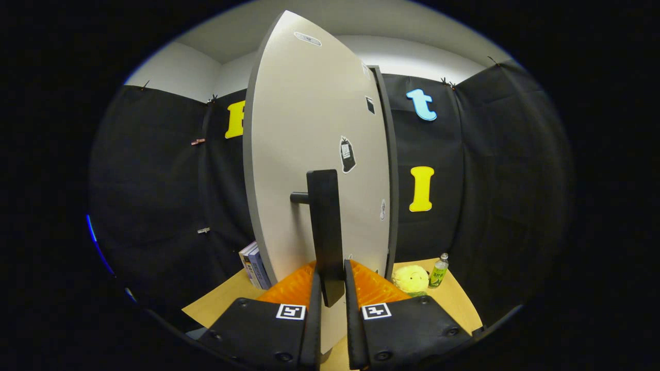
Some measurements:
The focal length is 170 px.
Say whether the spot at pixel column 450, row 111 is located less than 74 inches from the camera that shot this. Yes
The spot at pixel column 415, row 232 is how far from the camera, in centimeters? Its depth is about 100.0 centimeters.
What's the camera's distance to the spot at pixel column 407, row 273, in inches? About 24.5 inches.
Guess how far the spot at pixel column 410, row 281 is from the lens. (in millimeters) About 576 millimeters from the camera.
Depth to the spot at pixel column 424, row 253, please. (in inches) Roughly 39.9 inches from the viewpoint.
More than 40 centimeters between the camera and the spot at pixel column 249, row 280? Yes
